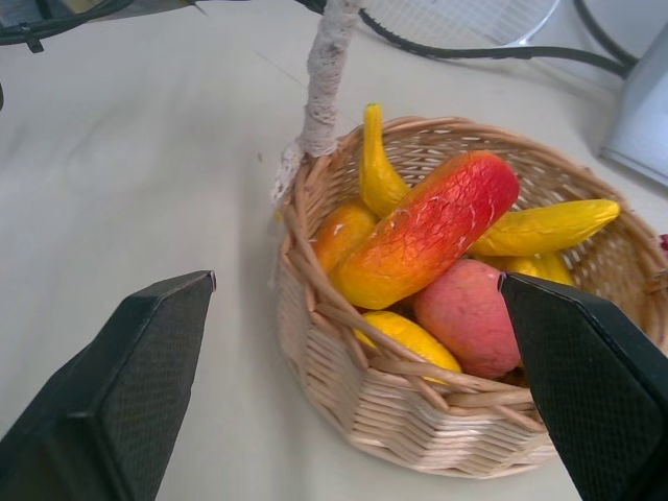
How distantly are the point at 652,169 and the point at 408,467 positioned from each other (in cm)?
42.3

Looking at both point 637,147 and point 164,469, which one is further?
point 637,147

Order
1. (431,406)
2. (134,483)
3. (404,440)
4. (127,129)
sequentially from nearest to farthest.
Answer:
(134,483) < (431,406) < (404,440) < (127,129)

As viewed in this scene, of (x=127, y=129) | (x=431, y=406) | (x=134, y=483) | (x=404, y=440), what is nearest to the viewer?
(x=134, y=483)

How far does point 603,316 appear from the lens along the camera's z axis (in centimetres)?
6.9

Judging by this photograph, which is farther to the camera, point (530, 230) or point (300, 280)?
point (530, 230)

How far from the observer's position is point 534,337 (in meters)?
0.085

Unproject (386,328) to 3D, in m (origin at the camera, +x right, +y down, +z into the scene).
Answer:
(0.029, 0.039, 0.210)

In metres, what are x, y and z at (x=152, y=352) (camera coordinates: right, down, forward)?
(-0.029, 0.017, 0.067)

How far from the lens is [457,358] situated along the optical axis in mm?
212

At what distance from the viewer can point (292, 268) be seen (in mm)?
187

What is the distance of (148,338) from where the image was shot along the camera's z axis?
0.218 feet

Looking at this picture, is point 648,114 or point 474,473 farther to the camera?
point 648,114

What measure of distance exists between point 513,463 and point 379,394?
0.284 ft

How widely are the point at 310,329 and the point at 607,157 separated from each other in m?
0.439

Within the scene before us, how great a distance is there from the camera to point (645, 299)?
19.9cm

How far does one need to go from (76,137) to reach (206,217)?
6.66 inches

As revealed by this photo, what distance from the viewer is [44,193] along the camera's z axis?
0.325 meters

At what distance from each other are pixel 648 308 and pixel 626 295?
2.2 cm

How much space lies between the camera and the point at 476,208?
21.7 centimetres

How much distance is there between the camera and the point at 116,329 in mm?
66

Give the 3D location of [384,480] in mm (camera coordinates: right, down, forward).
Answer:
(27, 114, 204)

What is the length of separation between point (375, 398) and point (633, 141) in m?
0.440
